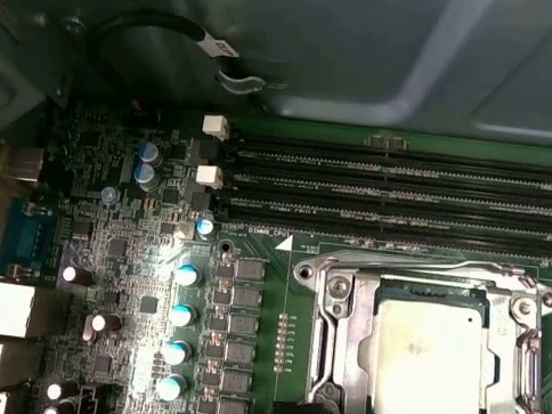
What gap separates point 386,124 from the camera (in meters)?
0.189

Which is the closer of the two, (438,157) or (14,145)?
(14,145)

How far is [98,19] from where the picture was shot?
0.140 metres

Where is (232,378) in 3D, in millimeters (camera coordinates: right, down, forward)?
(-16, 62, 160)

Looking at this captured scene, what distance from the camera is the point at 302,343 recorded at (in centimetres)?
16.9

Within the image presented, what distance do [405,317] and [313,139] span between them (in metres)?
0.079

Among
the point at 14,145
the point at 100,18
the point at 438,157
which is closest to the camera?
the point at 100,18

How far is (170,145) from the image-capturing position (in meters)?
0.188

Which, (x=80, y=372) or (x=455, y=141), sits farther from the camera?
(x=455, y=141)

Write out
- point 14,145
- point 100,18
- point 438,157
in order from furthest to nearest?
point 438,157, point 14,145, point 100,18

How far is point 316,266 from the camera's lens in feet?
0.573

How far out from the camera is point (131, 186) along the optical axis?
0.184 metres

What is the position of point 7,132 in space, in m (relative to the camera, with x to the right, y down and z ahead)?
(-0.097, -0.027, 0.160)

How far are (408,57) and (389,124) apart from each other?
4.2 cm

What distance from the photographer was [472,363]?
16.0 centimetres

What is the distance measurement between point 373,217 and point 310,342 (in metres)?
0.055

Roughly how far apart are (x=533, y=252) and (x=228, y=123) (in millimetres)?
129

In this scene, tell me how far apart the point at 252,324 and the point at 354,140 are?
3.34 inches

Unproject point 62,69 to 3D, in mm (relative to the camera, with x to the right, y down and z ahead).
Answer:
(-70, -45, 148)

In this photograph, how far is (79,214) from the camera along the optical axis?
7.09 inches

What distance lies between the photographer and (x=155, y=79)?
0.170m

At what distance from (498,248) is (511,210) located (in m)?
0.016

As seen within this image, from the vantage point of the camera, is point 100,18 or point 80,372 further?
point 80,372
